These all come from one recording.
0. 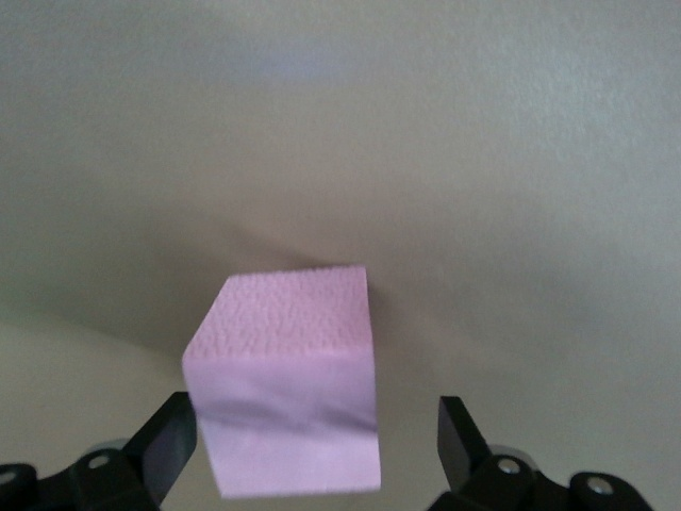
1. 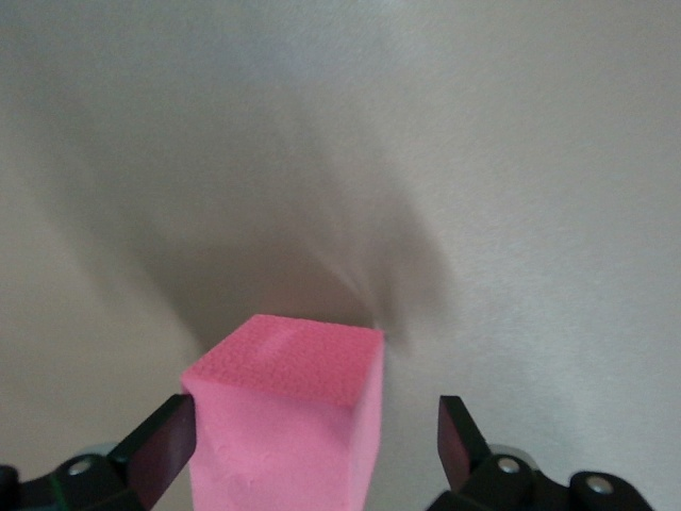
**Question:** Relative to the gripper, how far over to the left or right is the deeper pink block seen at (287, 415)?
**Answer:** left by 8mm

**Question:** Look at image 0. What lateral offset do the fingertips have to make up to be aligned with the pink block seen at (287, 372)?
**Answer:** left by 7mm

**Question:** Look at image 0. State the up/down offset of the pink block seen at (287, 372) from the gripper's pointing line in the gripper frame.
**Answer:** up by 30mm

